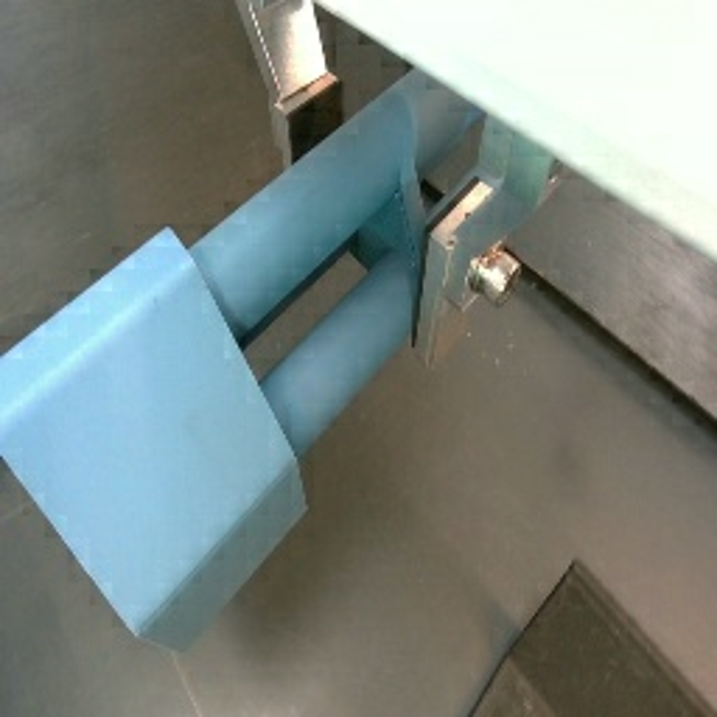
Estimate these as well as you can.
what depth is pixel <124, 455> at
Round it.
around 8 centimetres
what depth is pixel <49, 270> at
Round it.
around 22 centimetres
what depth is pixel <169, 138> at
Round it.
around 24 centimetres
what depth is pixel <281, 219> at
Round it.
around 10 centimetres
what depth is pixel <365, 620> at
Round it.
around 19 centimetres
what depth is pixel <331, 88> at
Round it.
around 13 centimetres
